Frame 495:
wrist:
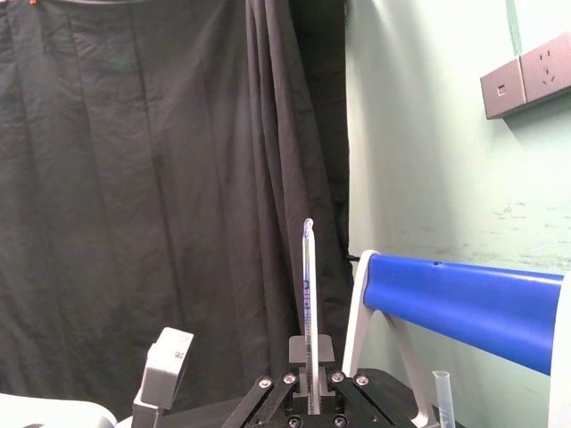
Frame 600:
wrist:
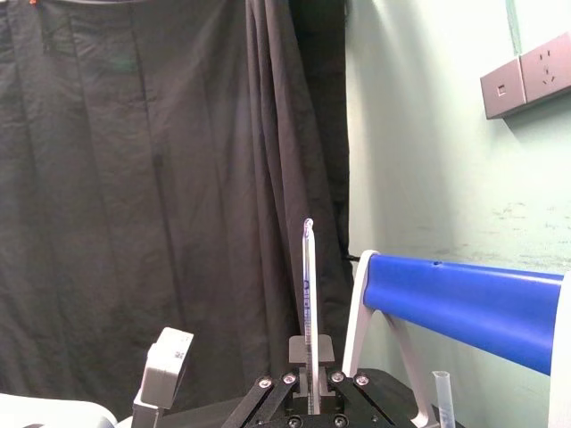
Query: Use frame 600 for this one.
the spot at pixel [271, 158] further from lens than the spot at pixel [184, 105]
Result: no
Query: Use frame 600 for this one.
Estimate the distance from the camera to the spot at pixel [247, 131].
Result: 1.117 m
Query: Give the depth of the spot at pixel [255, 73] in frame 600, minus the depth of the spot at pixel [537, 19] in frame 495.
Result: 0.418 m
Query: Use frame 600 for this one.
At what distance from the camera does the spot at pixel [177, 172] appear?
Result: 1.129 m
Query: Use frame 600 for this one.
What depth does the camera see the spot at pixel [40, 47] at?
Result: 1.123 m
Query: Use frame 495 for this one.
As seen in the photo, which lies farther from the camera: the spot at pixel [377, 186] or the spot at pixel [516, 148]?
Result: the spot at pixel [377, 186]
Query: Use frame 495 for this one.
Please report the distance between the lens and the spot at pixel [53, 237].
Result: 1.106 m
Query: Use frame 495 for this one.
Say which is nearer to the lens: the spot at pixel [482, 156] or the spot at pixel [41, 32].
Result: the spot at pixel [482, 156]
